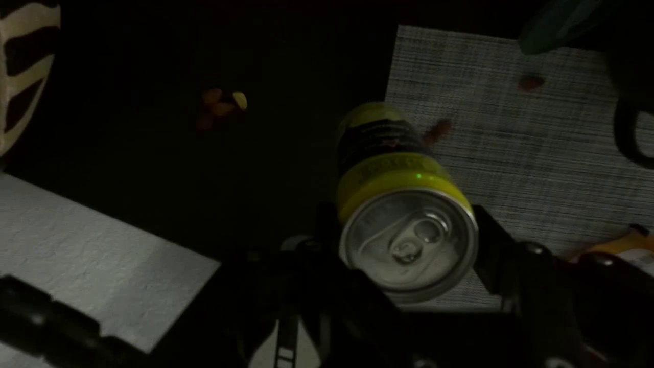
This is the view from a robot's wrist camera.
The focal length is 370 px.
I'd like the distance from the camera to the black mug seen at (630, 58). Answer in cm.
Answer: 25.3
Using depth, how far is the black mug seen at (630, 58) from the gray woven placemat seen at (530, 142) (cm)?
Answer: 9.8
